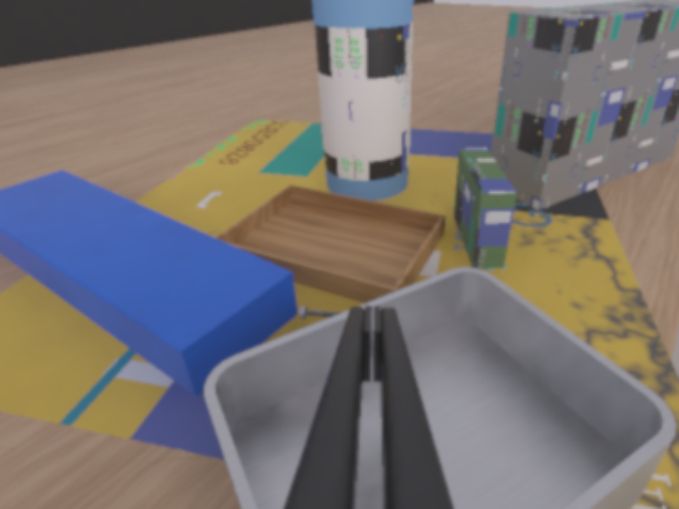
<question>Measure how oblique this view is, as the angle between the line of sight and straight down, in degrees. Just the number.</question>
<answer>56</answer>
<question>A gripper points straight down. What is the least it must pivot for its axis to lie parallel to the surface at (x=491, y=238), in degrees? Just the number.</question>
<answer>0</answer>
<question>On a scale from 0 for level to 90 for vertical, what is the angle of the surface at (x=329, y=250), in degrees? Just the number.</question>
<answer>0</answer>
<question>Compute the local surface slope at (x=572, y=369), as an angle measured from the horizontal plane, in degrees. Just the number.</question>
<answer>90</answer>
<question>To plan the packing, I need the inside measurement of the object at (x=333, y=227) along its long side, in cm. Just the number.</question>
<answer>10.3</answer>
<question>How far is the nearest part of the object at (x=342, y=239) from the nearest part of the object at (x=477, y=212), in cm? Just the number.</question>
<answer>0.9</answer>
